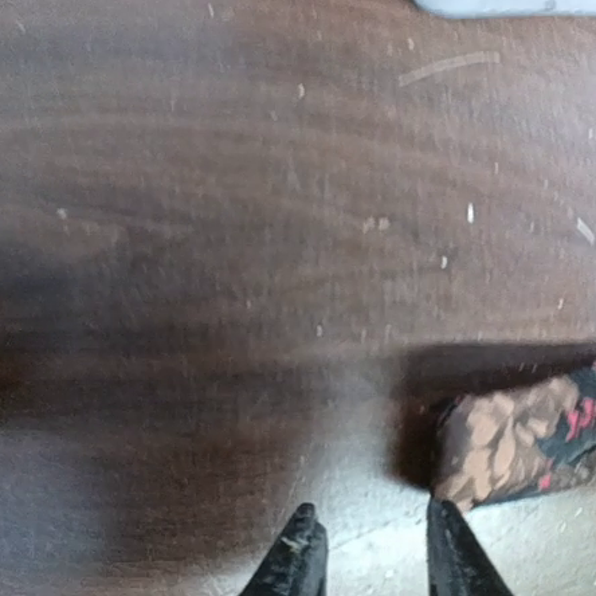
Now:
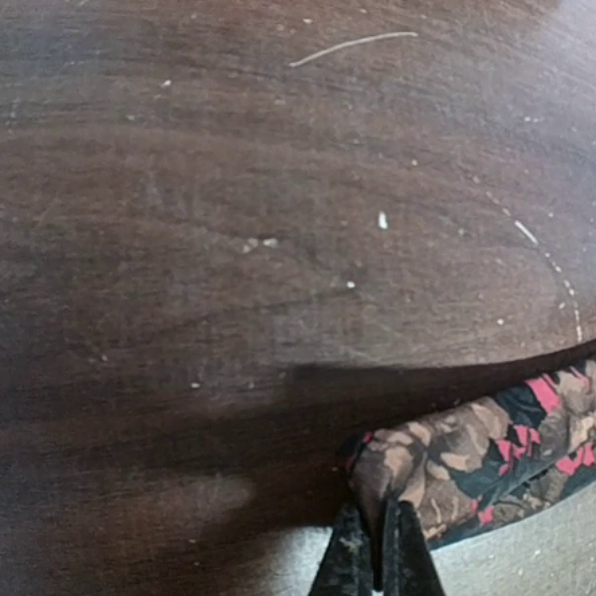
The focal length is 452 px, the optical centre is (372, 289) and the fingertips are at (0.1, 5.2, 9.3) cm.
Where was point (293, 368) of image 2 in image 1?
[397, 323]
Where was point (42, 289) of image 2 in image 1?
[199, 246]
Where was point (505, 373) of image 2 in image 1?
[567, 349]
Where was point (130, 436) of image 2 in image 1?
[264, 369]
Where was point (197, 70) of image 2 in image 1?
[325, 80]
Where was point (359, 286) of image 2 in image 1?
[450, 262]
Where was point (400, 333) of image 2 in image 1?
[481, 304]
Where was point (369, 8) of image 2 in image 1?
[460, 32]
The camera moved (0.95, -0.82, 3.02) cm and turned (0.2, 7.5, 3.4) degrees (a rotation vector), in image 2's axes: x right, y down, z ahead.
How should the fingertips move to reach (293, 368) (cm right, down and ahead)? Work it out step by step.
Same point in image 1: (397, 323)
Lens distortion: small
With the camera's turn undone = (397, 323) rotated by (-0.2, -7.5, -3.4) degrees = (340, 325)
Disparity in x = 340 - 293 = 47 px
Pixels from centre = 340 - 372 = -32 px
Depth = (focal length * move right - pixels from centre * move ahead) / disparity = (452 * 0.95 - (-32) * 3.02) / 47 = (429.4 - (-96.64)) / 47 = 526.04 / 47 = 11.2 cm
Right of the camera = (x - centre x) * depth / focal length = (293 - 372) * 11.2 / 452 = -2.0 cm
Down from the camera = (y - centre y) * depth / focal length = (368 - 289) * 11.2 / 452 = 2.0 cm
Offset = (right, down, depth) - fingertips = (-2.0, 2.0, 11.2) - (0.1, 5.2, 9.3) = (-2.1, -3.2, 1.9) cm
Between the fingers? no
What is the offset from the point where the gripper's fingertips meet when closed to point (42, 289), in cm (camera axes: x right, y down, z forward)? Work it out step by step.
Same point in image 1: (199, 246)
Lens distortion: too large to triangulate
Estimated depth: about 8.3 cm
Right of the camera: about -7.4 cm
Down from the camera: about 0.0 cm
Offset = (right, down, depth) - fingertips = (-7.4, 0.0, 8.3) - (0.1, 5.2, 9.3) = (-7.5, -5.2, -1.0) cm
Between the fingers? no
